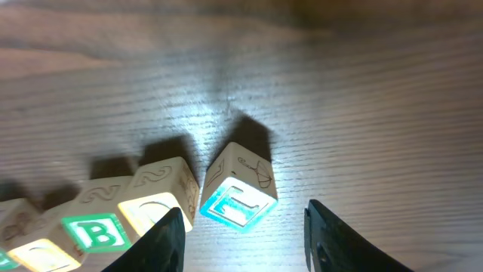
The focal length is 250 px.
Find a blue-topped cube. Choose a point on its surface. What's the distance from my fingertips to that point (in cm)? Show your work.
Where the fingertips would meet: pixel (238, 225), depth ~ 9.5 cm
Blue-topped cube: pixel (238, 196), depth ~ 12.0 cm
Ahead = object depth - fingertip depth = 12.0 - 9.5 = 2.5 cm
Right of the fingertips ~ 0.0 cm
Down from the fingertips ~ -0.5 cm
Distance = sqrt(ahead**2 + right**2 + down**2) = sqrt(2.5**2 + 0.0**2 + (-0.5)**2) = 2.5 cm
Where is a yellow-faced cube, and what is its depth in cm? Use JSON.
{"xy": [163, 189], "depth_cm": 12.2}
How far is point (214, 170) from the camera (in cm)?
13.5
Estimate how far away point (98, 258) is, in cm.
19.5
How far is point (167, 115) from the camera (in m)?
0.132
